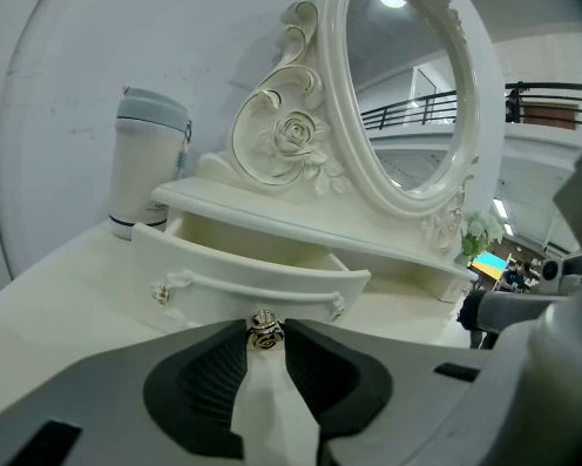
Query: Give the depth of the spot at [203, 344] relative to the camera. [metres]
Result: 0.066 metres.
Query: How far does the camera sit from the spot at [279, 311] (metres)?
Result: 0.111 metres.
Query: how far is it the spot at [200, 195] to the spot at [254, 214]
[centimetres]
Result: 4.8 centimetres.
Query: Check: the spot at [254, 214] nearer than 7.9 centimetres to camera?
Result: Nope.
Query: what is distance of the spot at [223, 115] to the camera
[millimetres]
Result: 241 millimetres.
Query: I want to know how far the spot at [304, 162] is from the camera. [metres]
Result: 0.260 metres.
